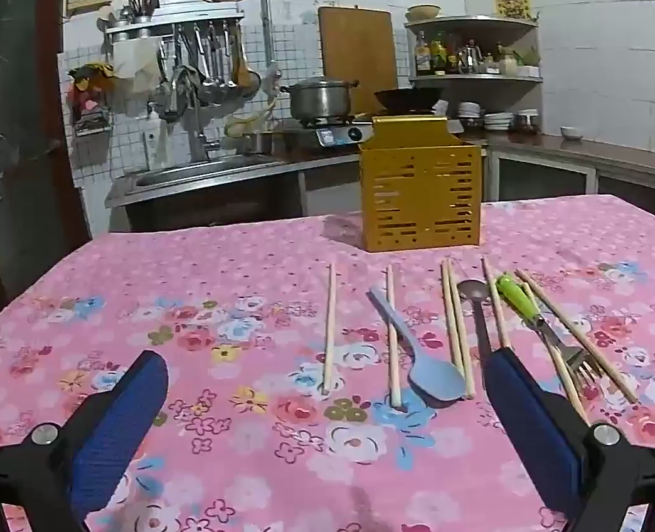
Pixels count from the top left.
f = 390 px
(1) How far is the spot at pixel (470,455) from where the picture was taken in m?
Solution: 0.191
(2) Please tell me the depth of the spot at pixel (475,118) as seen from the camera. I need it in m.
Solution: 1.957
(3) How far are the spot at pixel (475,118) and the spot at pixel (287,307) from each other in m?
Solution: 2.003
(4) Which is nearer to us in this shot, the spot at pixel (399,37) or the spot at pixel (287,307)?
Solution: spot at pixel (287,307)
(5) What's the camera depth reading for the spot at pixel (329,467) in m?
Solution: 0.196
